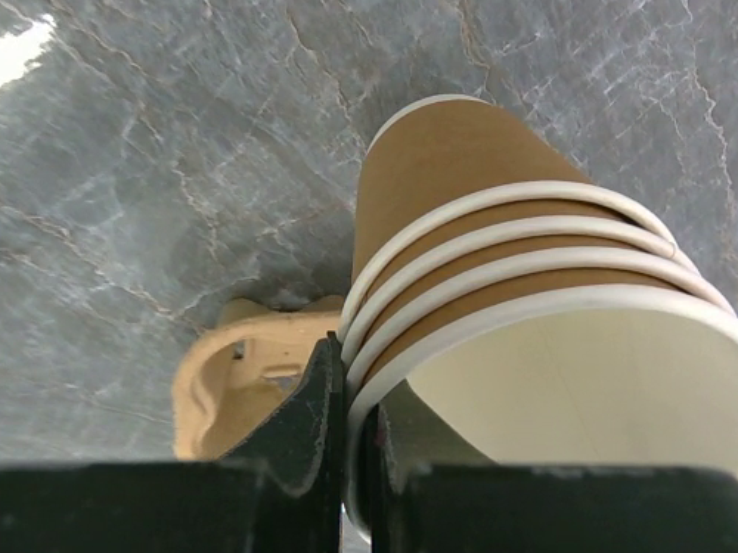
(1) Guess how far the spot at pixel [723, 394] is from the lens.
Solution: 12.4 cm.
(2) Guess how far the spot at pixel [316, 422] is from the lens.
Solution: 9.2 cm.
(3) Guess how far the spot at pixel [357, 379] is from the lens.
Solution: 11.3 cm.
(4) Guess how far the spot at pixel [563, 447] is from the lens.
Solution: 15.3 cm.
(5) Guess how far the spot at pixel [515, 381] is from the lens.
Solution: 16.2 cm.
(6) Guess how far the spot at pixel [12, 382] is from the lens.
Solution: 25.7 cm.
